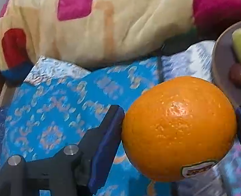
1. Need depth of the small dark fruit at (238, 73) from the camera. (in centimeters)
18.7 centimeters
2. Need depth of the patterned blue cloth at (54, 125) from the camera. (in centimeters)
23.4 centimeters
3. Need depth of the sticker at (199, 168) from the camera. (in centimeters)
9.3 centimeters
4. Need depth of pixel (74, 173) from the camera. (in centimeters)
7.8 centimeters
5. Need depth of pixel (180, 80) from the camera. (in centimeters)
10.8 centimeters
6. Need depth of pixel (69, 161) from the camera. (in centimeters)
8.2 centimeters
